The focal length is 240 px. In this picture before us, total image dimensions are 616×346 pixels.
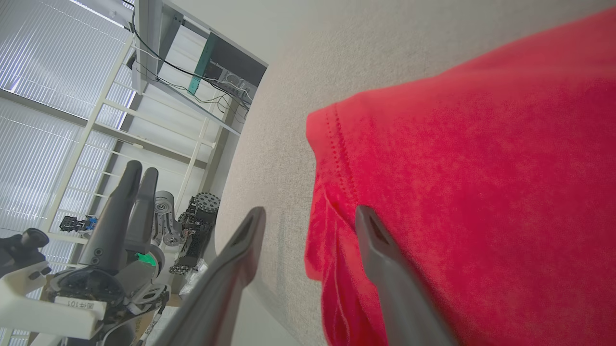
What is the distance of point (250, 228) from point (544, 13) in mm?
150

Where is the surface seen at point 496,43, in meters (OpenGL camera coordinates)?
(0.088, 0.070, -0.107)

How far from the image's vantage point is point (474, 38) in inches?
4.63

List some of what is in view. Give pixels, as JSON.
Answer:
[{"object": "red cloth", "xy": [481, 168]}]

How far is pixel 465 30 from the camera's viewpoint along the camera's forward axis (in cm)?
12.3

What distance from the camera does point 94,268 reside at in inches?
6.35

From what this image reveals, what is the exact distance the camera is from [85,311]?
0.479 ft

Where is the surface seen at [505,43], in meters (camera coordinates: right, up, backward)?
(0.090, 0.068, -0.104)

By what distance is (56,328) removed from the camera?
0.457 ft

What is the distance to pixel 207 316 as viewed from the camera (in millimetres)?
61

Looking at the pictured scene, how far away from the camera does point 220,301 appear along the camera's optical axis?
6.6 cm

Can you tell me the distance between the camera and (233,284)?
74 mm
